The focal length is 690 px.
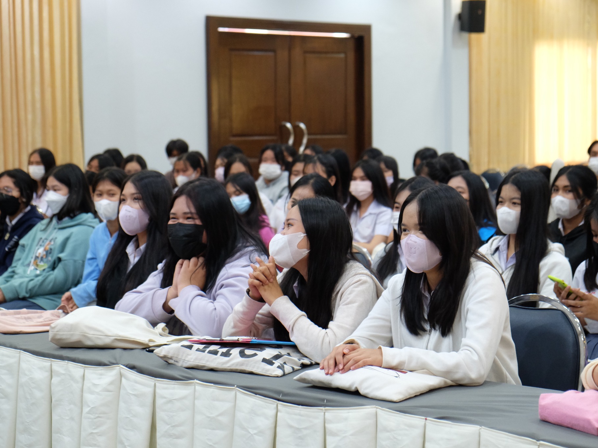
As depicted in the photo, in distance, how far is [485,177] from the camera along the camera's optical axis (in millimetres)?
6798

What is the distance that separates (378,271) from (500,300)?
1.47 m

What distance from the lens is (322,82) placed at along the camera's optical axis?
852 cm

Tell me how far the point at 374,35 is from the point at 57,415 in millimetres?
7248

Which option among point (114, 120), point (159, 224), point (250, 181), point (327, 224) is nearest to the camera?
point (327, 224)

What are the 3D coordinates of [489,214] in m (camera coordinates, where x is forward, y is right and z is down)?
(3.82, 1.05, -0.05)

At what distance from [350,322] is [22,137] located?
5849 millimetres

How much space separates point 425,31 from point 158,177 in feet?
21.4

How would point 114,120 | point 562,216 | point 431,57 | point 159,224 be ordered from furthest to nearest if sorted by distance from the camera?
point 431,57
point 114,120
point 562,216
point 159,224

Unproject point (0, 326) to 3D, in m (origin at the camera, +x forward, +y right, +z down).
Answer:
(2.35, -1.01, 0.35)

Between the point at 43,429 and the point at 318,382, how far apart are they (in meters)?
0.95

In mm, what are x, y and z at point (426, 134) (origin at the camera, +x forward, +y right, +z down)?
(8888, 1631, -1153)

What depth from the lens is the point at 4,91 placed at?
6.87 meters

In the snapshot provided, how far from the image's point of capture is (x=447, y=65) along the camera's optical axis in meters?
8.84

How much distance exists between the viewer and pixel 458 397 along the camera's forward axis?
1.59m

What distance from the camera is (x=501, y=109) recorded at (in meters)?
9.27

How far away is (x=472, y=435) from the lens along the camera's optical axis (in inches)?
55.0

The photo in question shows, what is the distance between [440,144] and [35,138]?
4910 millimetres

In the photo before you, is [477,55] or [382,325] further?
[477,55]

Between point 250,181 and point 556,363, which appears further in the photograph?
point 250,181

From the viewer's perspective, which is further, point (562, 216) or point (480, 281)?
point (562, 216)

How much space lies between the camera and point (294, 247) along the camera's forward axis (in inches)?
82.9

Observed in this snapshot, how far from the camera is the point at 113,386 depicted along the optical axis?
1953 millimetres
